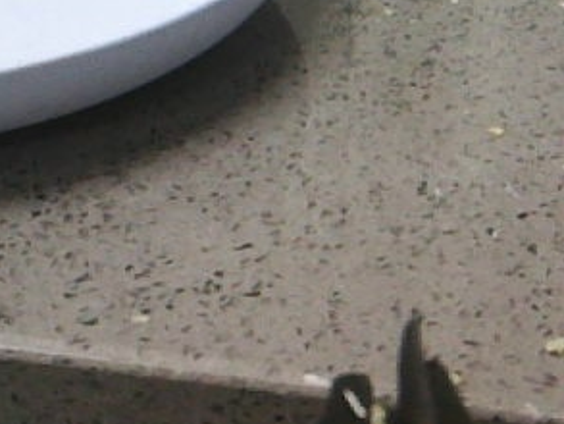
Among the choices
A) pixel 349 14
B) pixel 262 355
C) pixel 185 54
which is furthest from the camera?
pixel 349 14

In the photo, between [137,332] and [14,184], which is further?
[14,184]

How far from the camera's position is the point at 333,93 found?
0.808 ft

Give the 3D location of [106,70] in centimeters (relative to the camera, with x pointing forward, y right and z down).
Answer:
(20.6, -3.7, -3.0)

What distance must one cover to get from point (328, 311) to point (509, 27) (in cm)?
13.0

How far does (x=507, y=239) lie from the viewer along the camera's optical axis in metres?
0.201

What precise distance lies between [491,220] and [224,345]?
67 millimetres

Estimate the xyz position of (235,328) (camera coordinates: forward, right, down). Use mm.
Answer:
(181, -9, 22)

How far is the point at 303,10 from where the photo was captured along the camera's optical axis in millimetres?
282

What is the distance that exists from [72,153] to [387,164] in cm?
7.3

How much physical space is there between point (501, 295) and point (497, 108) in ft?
0.229

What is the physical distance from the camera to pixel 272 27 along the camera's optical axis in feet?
0.896

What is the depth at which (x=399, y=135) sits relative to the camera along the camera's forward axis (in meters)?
0.231

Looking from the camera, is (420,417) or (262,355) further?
(262,355)

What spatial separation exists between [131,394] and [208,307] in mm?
21

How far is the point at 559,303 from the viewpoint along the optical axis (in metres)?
0.186

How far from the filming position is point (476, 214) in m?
0.207

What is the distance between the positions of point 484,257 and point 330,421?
0.345 ft

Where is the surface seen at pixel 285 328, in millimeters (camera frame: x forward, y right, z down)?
(181, 1, 22)

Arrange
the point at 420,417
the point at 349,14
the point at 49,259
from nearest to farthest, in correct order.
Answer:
the point at 420,417, the point at 49,259, the point at 349,14

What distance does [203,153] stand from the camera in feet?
0.739

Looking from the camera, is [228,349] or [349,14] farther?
[349,14]

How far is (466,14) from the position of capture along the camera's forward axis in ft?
0.925
